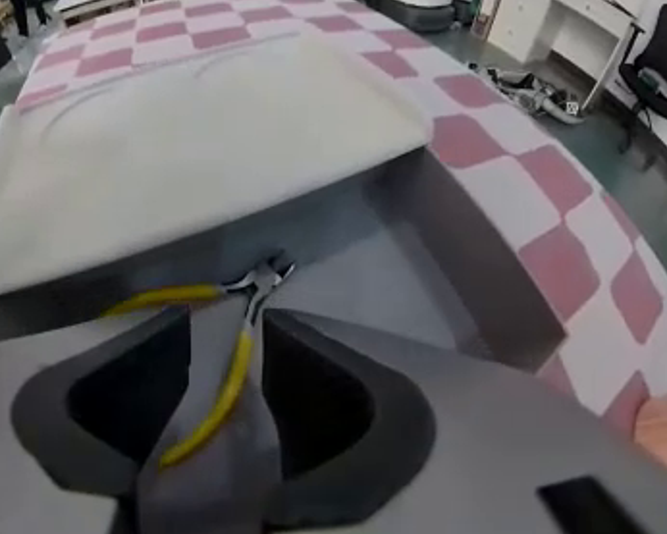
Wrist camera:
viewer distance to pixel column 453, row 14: 211.0cm.
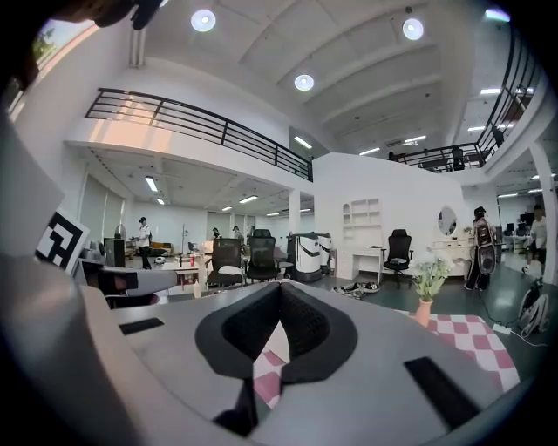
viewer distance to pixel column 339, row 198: 364.7cm.
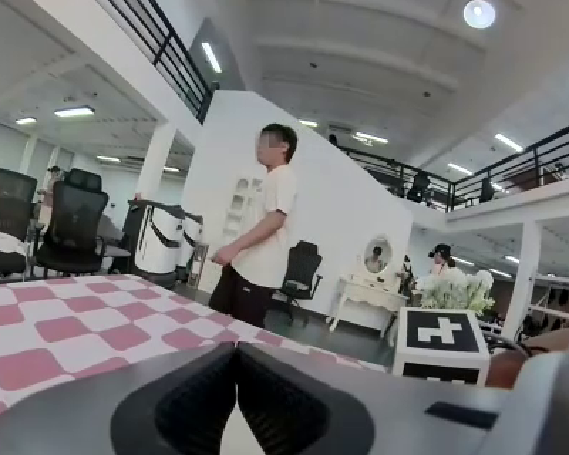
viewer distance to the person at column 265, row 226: 130.4cm.
